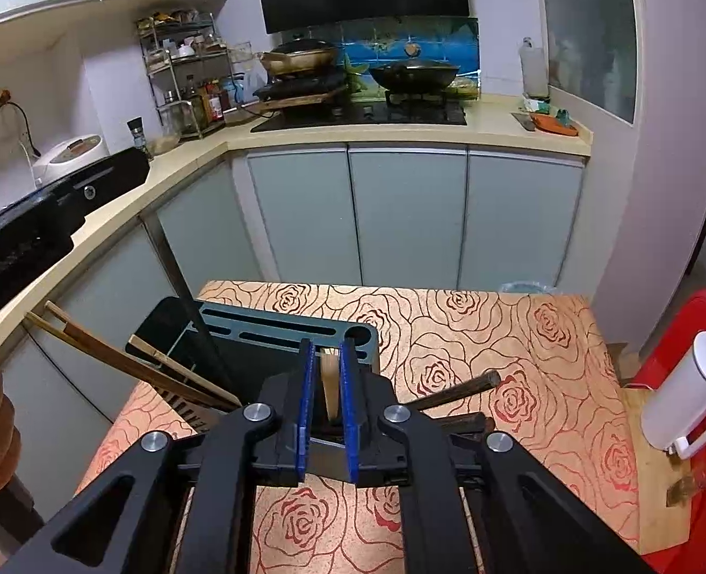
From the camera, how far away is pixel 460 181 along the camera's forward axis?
36.66 inches

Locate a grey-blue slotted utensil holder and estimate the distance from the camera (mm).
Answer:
(276, 331), 243 mm

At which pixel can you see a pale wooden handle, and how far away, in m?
(330,382), 0.126 m

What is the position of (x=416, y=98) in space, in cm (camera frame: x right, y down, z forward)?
(24.7, -68.9, 106.3)

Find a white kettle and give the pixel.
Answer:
[690, 401]

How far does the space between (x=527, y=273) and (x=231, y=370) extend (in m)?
1.093

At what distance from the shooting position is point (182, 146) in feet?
3.512

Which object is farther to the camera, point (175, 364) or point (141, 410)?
point (141, 410)

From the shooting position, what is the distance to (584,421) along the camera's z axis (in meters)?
0.298

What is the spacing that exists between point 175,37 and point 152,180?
0.763 metres

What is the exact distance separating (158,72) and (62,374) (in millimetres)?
1178

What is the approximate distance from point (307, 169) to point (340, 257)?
0.363 meters

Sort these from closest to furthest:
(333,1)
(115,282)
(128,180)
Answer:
(128,180), (115,282), (333,1)

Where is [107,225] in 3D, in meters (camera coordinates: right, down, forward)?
(-0.584, -0.141, 0.623)

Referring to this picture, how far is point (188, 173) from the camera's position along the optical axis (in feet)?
2.862

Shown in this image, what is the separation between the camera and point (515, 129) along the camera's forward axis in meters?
0.847

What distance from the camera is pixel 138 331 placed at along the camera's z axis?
0.839ft

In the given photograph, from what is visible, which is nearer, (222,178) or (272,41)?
(222,178)

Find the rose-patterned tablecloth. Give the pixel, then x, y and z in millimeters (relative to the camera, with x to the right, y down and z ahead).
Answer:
(491, 336), at (189, 69, 420)

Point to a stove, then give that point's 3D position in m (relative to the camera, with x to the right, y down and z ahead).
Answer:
(362, 116), at (0.042, -0.578, 1.021)

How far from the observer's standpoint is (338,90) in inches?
42.38

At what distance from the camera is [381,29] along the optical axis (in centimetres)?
108.8
